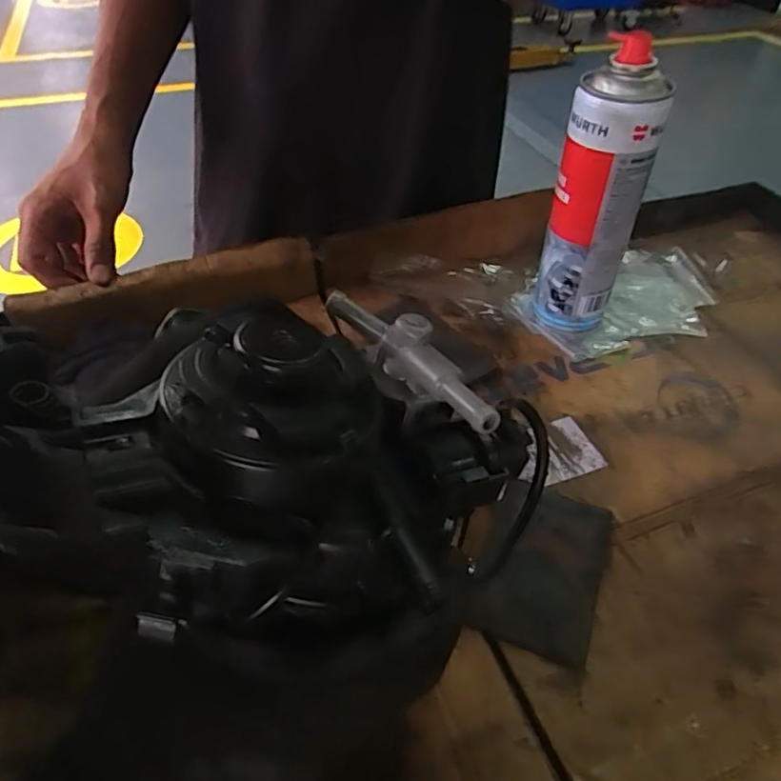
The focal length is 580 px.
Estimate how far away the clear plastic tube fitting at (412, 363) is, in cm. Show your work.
Opposite edges: (328, 295), (496, 428)
Actual size ~ 7.5 cm
Apparent size = sqrt((496 - 328)**2 + (428 - 295)**2) = 214 px
Depth = focal length * actual size / apparent size = 580 * 7.5 / 214 = 20.3 cm
